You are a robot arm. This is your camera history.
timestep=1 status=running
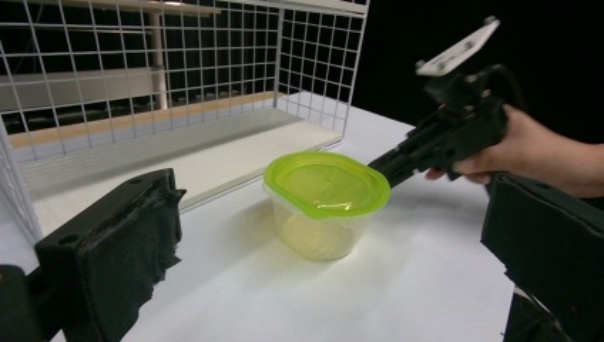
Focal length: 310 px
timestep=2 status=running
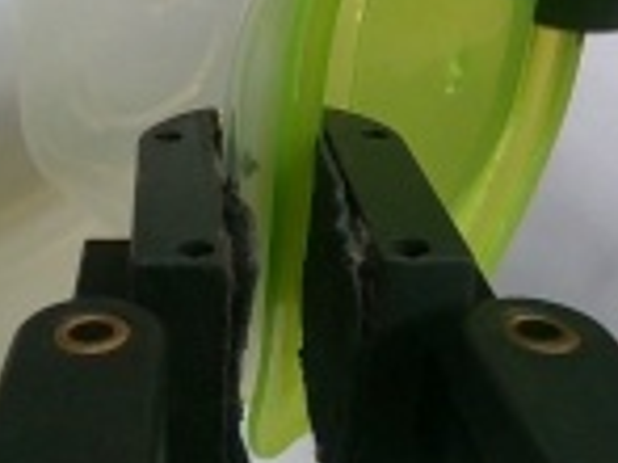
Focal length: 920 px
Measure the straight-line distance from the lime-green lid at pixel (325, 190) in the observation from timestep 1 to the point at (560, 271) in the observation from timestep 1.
224 mm.

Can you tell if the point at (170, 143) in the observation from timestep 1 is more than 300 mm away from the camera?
Yep.

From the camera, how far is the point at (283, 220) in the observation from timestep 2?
105 mm.

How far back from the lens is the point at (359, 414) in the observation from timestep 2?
82 mm.

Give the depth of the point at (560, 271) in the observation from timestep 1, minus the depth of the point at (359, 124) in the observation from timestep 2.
-37 mm.

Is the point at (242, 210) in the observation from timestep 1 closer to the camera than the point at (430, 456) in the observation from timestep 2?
Nope.

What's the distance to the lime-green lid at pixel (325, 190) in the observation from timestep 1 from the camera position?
289 mm.

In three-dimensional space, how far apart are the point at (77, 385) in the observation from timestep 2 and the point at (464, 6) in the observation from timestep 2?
112 mm.

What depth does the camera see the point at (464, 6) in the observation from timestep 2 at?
156 mm.

